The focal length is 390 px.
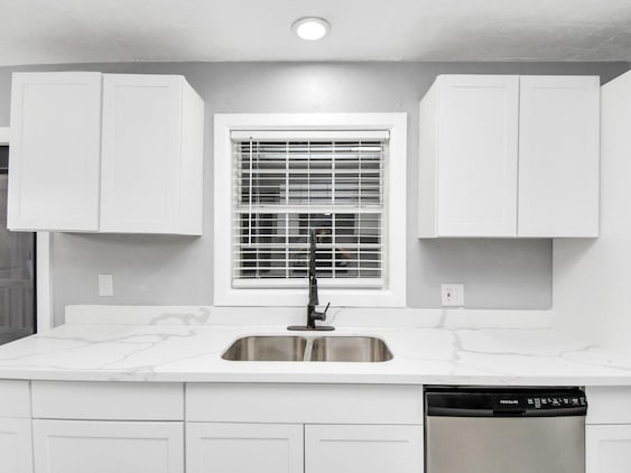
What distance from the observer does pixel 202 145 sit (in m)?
2.13

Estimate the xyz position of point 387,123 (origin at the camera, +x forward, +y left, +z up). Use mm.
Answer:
(2106, -386, 604)

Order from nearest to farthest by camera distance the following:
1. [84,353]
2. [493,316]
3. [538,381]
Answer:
[538,381] → [84,353] → [493,316]

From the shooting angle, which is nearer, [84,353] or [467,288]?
[84,353]

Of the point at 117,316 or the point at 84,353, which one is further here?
the point at 117,316

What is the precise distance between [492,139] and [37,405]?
215 cm

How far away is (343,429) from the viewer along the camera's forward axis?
1.44 meters

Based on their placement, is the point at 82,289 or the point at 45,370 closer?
the point at 45,370

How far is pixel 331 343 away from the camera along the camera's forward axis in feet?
6.75

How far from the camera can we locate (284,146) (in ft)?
7.30

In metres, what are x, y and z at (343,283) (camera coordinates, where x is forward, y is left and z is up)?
(2.19, -0.16, -0.26)

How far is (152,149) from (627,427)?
2.22 meters

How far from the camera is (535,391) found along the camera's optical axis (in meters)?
1.42

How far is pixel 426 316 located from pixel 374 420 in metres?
0.80

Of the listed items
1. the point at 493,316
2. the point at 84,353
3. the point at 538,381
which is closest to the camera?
the point at 538,381

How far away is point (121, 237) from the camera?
2167mm

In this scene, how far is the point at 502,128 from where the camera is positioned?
1.77 meters

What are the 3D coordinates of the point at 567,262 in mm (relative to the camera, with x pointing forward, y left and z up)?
(1957, -1269, -133)

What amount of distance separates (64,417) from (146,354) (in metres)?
0.34

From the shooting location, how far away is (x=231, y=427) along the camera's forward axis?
4.80ft

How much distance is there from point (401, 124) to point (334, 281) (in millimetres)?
927

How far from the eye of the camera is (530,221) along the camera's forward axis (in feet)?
5.78

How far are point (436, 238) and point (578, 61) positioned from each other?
1.24 metres
